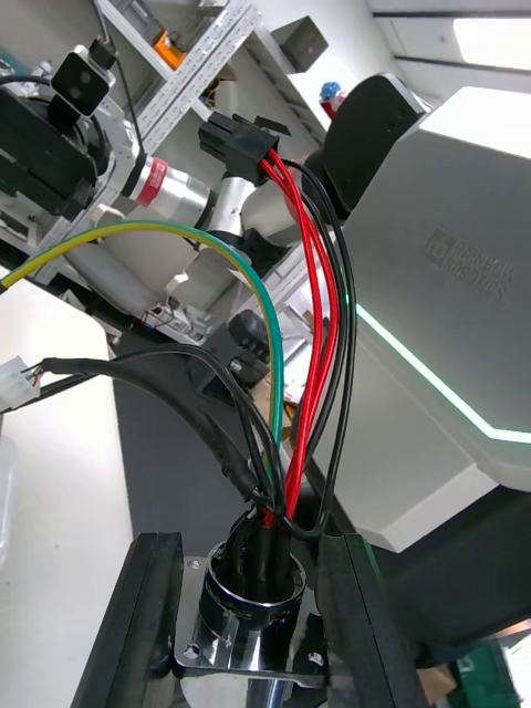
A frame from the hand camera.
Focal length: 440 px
Q: Does the round metal socket at column 247, row 620 fall at a range of less than 0.12 m from the camera? Answer yes or no.
A: yes
Q: How far do you reckon the round metal socket at column 247, row 620 is from the point at column 170, row 49?
A: 2.7 m
Q: Judge whether the point at column 274, row 41 lies more than 5 m away from the camera. Answer yes or no.
A: no
Q: Depth of the point at column 376, row 415 from the viewer?
A: 0.3 m
Q: camera to the point at column 491, row 596 distance pls
A: 0.2 m
